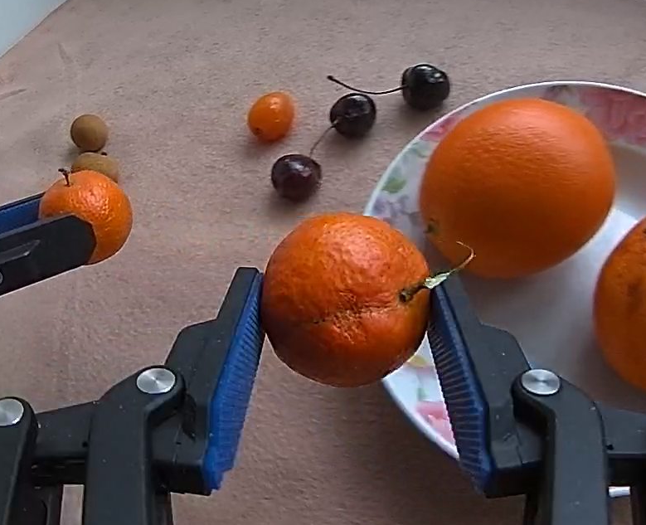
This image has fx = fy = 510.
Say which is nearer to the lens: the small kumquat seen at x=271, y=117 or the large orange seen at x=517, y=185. The large orange
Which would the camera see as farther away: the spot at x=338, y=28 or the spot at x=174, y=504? The spot at x=338, y=28
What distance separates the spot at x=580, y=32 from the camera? About 26.5 cm
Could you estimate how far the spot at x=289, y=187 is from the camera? About 24.7 cm
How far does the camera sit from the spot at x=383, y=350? About 10.7 cm
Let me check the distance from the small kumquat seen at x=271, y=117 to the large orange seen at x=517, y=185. About 15.7 cm
